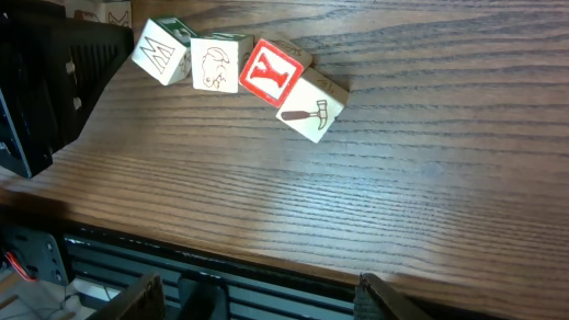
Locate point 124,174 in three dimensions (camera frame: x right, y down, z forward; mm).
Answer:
(-141, 13, 304)

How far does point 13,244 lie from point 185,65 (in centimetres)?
28.9

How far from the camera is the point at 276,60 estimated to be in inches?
7.85

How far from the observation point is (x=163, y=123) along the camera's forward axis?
0.271 meters

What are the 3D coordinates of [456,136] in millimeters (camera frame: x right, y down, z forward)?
(104, -14, 223)

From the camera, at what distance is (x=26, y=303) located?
6.147ft

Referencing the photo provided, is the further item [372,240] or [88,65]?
[372,240]

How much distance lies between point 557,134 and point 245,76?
0.589 ft

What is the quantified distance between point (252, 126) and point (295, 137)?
0.104 ft

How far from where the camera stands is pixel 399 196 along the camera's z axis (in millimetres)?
250

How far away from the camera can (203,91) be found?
0.824ft

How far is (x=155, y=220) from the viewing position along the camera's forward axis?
12.52 inches

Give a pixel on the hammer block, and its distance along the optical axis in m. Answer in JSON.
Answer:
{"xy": [310, 110], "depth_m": 0.207}

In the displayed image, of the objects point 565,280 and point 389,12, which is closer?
point 389,12

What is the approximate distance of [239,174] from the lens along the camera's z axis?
0.275 meters

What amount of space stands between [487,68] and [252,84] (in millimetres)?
131

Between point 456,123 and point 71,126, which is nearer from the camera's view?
point 71,126

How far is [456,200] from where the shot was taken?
24.1 centimetres
